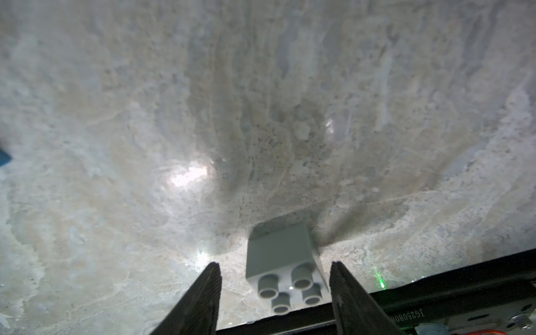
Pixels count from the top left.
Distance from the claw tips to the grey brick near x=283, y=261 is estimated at 0.8 inches.
